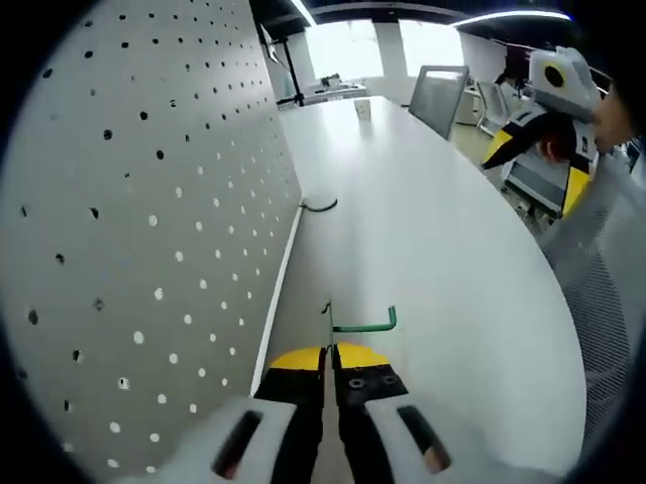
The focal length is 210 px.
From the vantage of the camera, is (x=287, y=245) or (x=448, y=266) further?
(x=287, y=245)

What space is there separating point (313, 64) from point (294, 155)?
5.208 metres

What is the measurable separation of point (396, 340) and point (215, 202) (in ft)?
0.603

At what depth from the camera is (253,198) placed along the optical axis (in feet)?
0.626

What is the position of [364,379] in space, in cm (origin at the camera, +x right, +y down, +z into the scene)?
(1.4, 4.9, 6.7)

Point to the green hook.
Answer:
[370, 328]

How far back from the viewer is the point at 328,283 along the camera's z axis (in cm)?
22.7

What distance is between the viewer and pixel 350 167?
0.419 m

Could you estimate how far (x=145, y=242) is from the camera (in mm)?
76

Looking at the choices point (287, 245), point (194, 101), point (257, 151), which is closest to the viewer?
point (194, 101)

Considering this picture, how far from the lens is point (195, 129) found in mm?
106

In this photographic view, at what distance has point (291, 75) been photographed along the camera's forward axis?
57.78 inches

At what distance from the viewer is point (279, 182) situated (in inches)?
10.02

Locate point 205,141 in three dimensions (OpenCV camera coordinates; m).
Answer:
(-0.084, -0.073, 0.118)

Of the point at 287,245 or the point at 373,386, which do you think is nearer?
the point at 373,386

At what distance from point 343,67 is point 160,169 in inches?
224.39

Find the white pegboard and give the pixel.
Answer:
[141,232]

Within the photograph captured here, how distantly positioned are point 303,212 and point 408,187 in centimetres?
18.1

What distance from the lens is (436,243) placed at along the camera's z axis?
23.6cm

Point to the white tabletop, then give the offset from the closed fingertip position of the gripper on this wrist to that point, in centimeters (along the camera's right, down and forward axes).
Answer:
[434, 242], offset (13.5, -5.6, 11.4)
